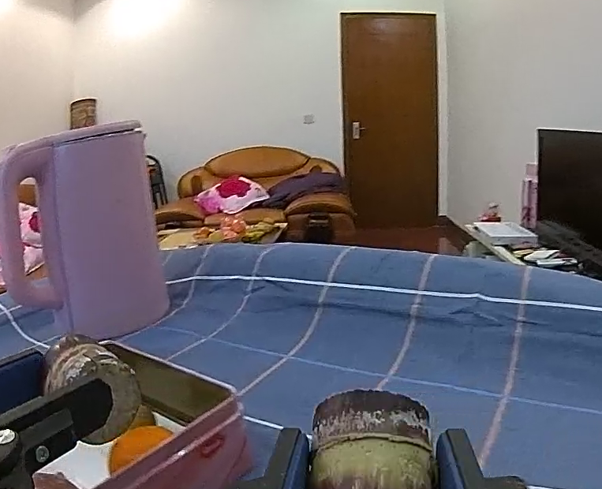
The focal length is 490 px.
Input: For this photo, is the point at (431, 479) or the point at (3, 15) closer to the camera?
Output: point at (431, 479)
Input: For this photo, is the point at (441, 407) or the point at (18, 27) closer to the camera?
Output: point at (441, 407)
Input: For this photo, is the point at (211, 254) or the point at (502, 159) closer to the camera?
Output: point at (211, 254)
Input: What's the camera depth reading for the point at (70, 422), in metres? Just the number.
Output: 0.128
